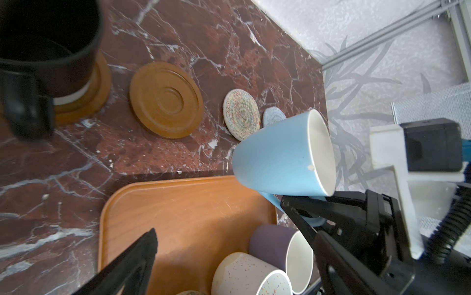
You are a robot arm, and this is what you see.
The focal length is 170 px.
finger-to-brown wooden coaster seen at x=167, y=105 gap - 0.215m.
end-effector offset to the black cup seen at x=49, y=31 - Left: 0.180m / up: 0.110m / forward: 0.134m.
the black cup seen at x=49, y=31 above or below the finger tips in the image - Above.
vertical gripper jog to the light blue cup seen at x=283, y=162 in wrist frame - Up: 0.006m.
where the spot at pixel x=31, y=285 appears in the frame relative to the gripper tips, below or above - Below.
